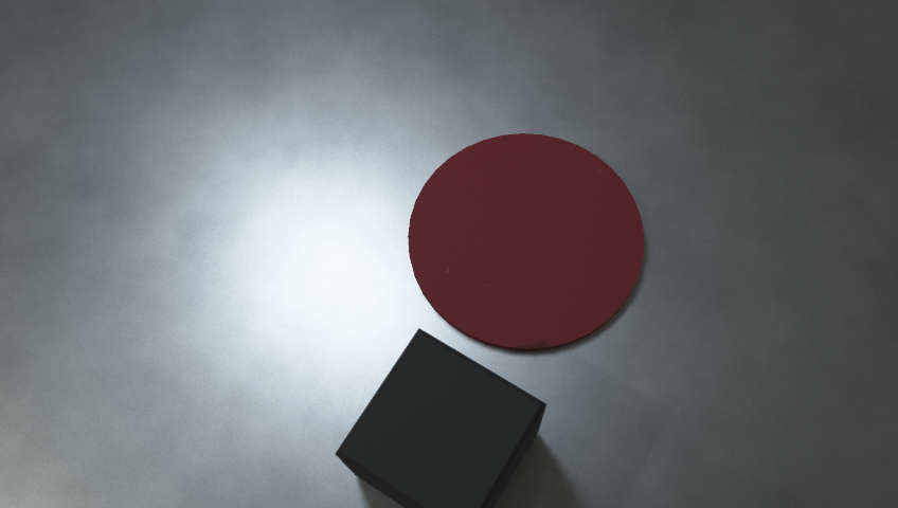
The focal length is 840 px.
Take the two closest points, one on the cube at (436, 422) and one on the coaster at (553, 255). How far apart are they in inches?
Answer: 0.7 in
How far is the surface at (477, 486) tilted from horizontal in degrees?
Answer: 0°
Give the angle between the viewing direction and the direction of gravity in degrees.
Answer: 23°
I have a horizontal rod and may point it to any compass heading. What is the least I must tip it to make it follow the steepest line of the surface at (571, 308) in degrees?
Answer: 0°
